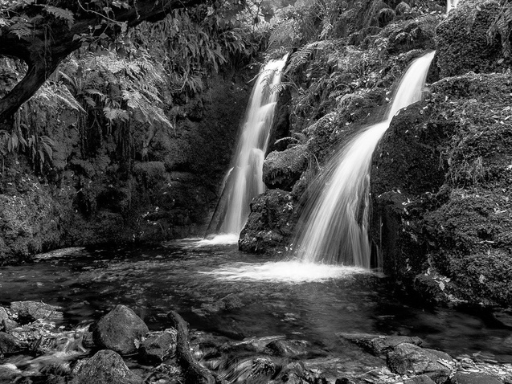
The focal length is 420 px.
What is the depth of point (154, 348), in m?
3.236
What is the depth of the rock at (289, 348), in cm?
326.4
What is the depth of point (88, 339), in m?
3.478
